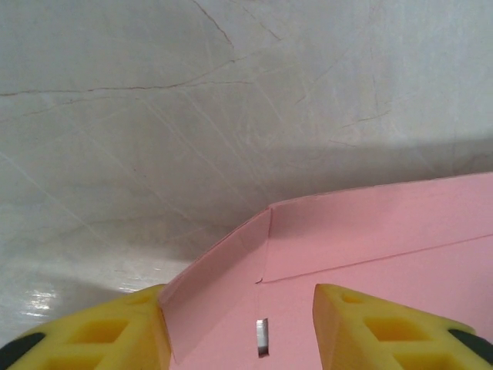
**Question:** Going 0.02 m along the direction the fingers point: short of the pink paper box near column 385, row 239 still? True or false?
**Answer:** True

**Question:** Could you work out how far sideways the hand must move to line up with the pink paper box near column 385, row 239?
**Answer:** 0.061 m to the right

